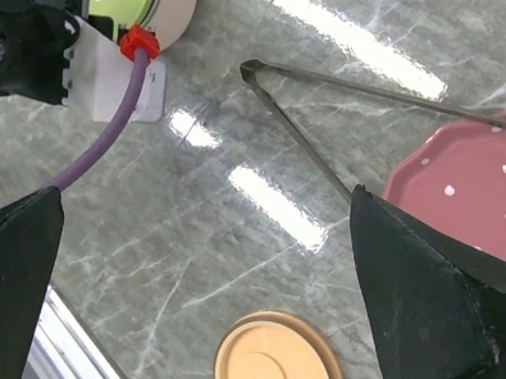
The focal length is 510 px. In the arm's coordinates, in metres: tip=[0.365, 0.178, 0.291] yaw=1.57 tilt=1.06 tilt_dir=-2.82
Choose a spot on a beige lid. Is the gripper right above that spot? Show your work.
Beige lid: pixel (278, 377)
Going straight down, the gripper lands at: (396, 192)
Gap right in the image ≈ -0.096 m
Gap up in the image ≈ -0.153 m
Image right, in the arm's axes = (cos(yaw), sin(yaw)) = (cos(1.57), sin(1.57)) = (0.001, 1.000)
Image up, in the arm's axes = (-sin(yaw), cos(yaw)) = (-1.000, 0.001)
Move = gap right * image right + gap up * image up = -0.096 * (0.001, 1.000) + (-0.153) * (-1.000, 0.001) = (0.153, -0.096) m
Goal = tip + move = (0.365, 0.178) + (0.153, -0.096) = (0.518, 0.082) m
Length of the move = sqrt(0.153^2 + (-0.096)^2) = 0.181 m
Lined up (within 0.02 m)? 0.181 >= 0.02, so no
